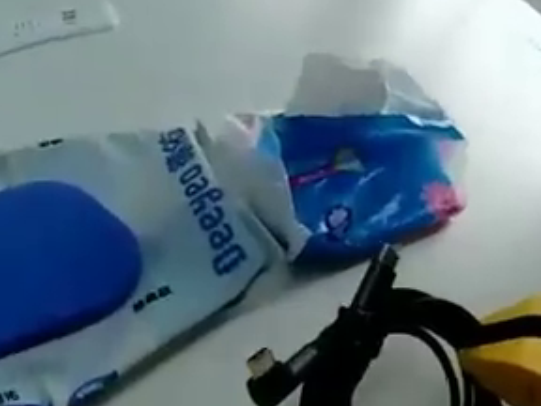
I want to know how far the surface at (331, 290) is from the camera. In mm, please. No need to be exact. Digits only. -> 195
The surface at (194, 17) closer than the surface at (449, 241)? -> no
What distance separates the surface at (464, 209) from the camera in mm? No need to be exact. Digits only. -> 251
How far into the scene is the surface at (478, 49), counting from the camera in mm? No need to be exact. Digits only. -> 435
